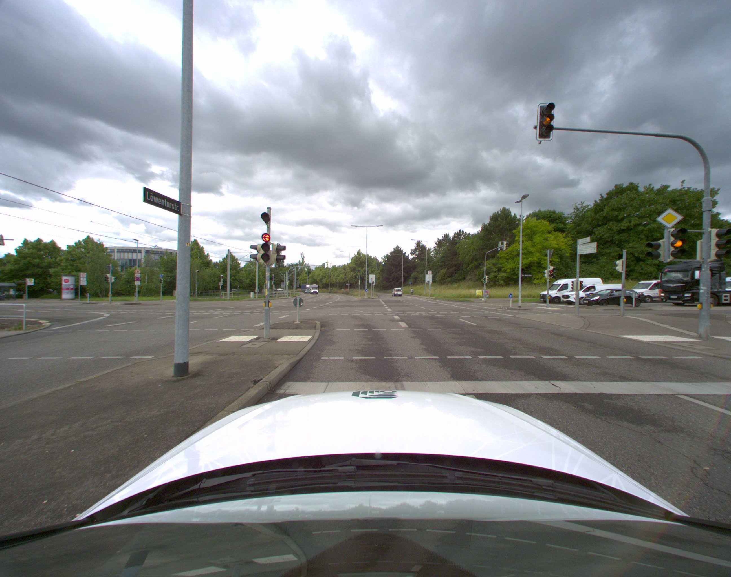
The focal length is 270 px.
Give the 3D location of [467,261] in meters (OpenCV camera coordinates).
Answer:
(21.03, -5.36, 59.57)

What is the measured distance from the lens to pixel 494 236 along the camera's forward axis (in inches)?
2033

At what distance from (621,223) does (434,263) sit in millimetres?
42985

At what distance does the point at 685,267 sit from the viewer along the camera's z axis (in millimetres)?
21746

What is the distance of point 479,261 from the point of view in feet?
188

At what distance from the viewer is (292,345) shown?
7.21 metres

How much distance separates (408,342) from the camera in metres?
7.63

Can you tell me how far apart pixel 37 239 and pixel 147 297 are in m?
30.8

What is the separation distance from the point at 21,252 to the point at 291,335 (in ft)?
248

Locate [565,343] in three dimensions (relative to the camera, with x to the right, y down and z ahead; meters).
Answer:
(5.30, 1.50, 7.42)

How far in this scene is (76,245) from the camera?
175ft

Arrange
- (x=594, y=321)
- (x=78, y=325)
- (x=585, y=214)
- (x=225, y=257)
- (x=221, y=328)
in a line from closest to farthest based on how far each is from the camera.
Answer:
(x=221, y=328) → (x=594, y=321) → (x=78, y=325) → (x=585, y=214) → (x=225, y=257)

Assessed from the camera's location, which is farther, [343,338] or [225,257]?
[225,257]

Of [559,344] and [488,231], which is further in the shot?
[488,231]

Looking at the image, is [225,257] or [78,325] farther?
[225,257]

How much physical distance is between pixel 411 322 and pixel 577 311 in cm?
1244

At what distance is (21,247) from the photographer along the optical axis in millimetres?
53079

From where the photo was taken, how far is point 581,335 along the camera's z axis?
8.53 metres

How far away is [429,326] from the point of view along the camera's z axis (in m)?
10.6

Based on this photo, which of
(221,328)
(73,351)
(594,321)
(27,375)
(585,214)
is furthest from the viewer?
(585,214)

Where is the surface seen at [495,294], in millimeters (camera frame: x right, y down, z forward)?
(17094, 1081, 37369)

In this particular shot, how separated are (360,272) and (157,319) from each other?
48.4 m

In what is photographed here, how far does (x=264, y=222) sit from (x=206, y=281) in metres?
53.4
